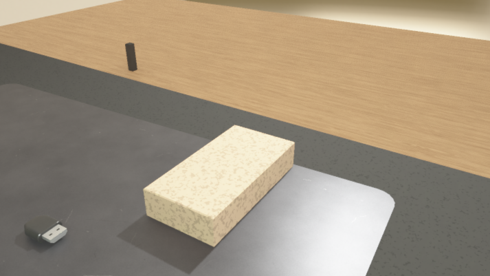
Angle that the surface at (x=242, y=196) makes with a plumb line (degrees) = 1
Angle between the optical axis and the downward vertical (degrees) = 61
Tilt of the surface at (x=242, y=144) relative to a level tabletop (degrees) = 0
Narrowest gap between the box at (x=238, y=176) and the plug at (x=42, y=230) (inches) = 2.2
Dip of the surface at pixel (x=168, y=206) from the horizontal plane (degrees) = 90
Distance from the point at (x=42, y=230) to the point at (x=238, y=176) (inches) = 5.7
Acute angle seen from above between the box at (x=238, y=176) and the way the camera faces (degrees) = 31
